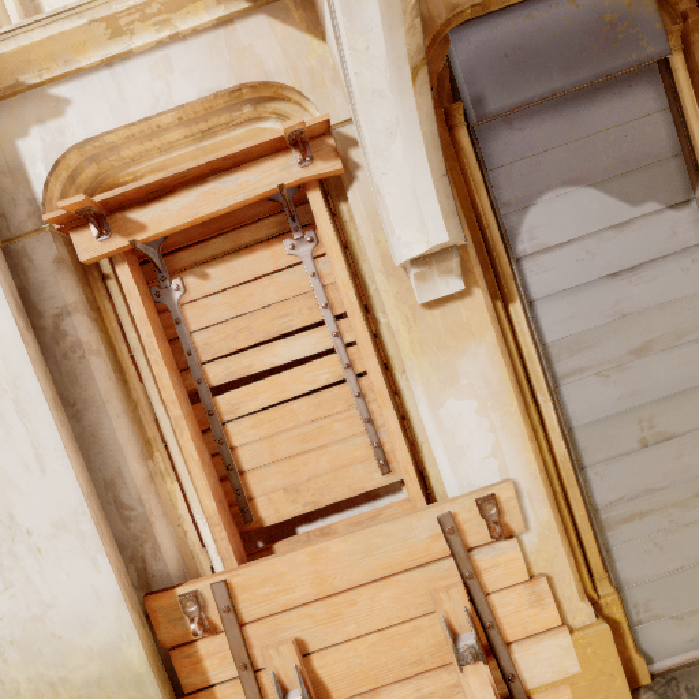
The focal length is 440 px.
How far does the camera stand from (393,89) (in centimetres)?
200

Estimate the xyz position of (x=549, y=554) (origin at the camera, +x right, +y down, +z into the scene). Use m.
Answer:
(1.19, 1.23, 2.52)

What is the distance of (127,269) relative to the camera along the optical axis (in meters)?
2.55

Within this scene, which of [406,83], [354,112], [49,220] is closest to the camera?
[406,83]

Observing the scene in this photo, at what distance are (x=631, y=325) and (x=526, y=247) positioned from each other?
82 cm

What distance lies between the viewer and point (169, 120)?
259 centimetres

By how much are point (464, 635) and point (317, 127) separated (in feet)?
9.67

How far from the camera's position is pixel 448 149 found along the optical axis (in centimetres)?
264

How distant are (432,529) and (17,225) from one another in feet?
9.59

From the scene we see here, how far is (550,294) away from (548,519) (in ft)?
4.46

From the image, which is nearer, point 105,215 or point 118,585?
point 118,585

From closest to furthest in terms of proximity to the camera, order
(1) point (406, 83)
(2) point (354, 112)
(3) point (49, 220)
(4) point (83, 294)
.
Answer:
1. (1) point (406, 83)
2. (2) point (354, 112)
3. (3) point (49, 220)
4. (4) point (83, 294)

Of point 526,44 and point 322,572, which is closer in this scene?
point 322,572

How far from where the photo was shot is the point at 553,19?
2.65 m

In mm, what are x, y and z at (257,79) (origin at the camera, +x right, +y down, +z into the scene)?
(-511, -1476, 2535)

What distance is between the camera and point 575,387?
8.92ft

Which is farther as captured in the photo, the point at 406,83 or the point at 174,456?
the point at 174,456

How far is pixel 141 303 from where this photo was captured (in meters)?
2.55

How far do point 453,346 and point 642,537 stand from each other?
5.81ft

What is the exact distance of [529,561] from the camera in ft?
8.25

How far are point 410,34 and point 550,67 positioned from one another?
1.12 meters

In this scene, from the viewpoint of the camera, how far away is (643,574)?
271 centimetres

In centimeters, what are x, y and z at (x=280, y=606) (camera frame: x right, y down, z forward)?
(-41, 152, 246)
